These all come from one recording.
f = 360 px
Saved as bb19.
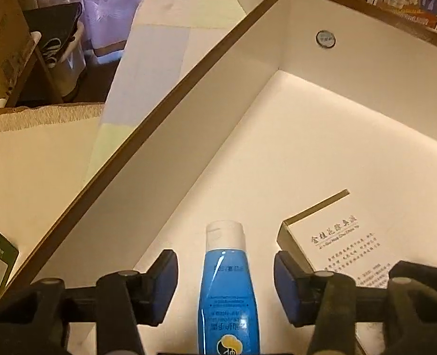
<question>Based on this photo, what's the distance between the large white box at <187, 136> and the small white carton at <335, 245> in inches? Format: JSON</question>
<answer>{"value_in": 5.0}</answer>
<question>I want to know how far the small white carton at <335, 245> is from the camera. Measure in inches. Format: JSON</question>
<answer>{"value_in": 9.2}</answer>
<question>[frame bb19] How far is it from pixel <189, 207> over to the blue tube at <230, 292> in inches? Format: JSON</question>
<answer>{"value_in": 3.3}</answer>
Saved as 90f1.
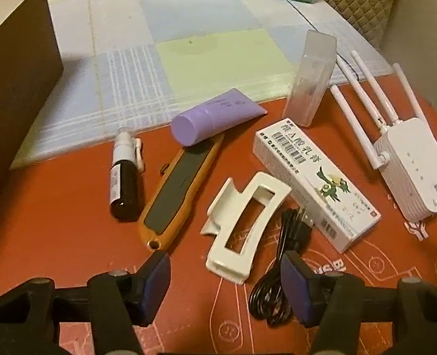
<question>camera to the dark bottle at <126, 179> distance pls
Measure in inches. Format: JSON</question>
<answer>{"value_in": 11.0}</answer>
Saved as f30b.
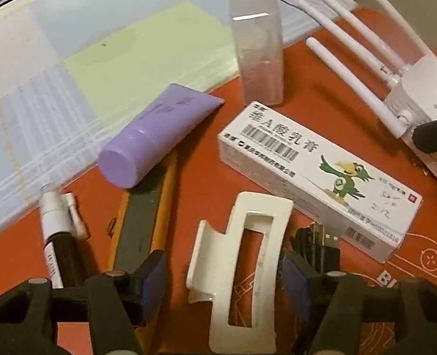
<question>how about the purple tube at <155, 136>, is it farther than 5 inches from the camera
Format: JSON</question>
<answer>{"value": true}</answer>
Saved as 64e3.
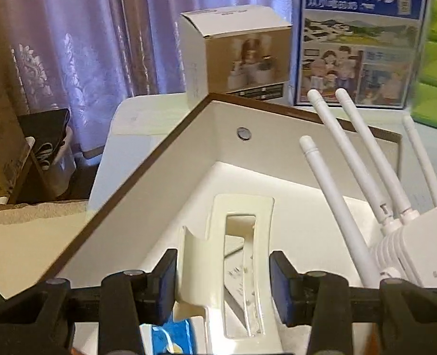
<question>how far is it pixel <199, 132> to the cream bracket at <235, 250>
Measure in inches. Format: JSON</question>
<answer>{"value_in": 11.8}</answer>
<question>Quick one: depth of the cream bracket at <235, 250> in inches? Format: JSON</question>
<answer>{"value_in": 6.2}</answer>
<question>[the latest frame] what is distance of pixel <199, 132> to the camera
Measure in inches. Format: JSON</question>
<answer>{"value_in": 17.4}</answer>
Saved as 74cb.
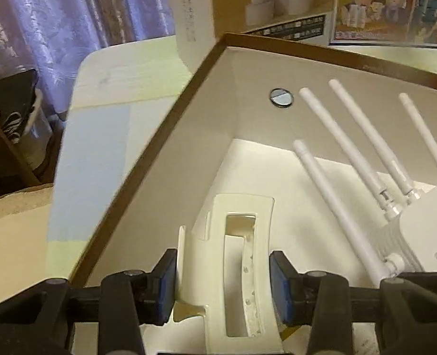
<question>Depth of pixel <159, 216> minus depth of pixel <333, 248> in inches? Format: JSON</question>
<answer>{"value_in": -1.8}</answer>
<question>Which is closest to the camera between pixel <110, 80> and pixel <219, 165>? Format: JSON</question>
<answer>{"value": "pixel <219, 165>"}</answer>
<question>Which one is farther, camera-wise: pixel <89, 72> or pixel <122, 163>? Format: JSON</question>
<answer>{"value": "pixel <89, 72>"}</answer>
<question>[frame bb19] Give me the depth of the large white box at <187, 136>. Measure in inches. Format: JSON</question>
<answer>{"value_in": 9.4}</answer>
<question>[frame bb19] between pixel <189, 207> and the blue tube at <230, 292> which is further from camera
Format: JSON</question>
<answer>{"value": "pixel <189, 207>"}</answer>
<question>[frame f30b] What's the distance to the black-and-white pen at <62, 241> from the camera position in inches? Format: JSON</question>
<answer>{"value_in": 7.6}</answer>
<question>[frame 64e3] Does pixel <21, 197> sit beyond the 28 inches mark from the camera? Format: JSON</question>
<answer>{"value": true}</answer>
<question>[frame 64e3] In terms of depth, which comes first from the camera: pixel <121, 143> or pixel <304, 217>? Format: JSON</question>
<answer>{"value": "pixel <304, 217>"}</answer>
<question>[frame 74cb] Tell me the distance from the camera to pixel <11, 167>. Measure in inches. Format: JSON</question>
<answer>{"value_in": 43.5}</answer>
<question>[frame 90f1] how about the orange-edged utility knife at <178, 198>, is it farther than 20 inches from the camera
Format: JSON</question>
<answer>{"value": false}</answer>
